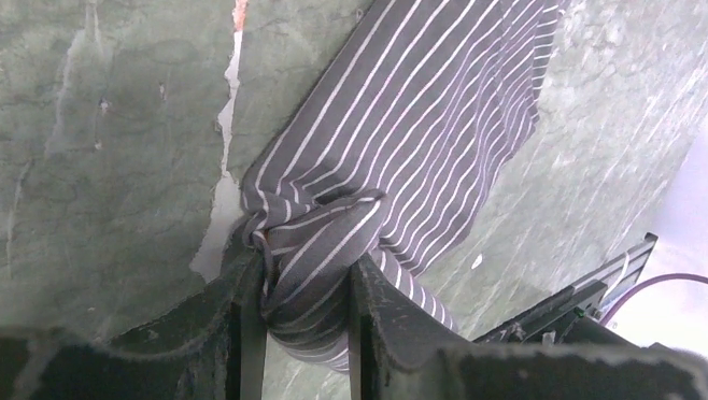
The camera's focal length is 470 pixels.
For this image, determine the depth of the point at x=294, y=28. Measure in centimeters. 12.5 cm from the camera.
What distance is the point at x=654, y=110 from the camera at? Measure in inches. Looks like 15.3 in.
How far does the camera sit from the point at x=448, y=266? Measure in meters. About 0.250 m.
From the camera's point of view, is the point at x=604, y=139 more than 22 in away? No.
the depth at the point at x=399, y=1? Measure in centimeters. I'd say 13.7 cm.
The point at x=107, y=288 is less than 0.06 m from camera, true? No.
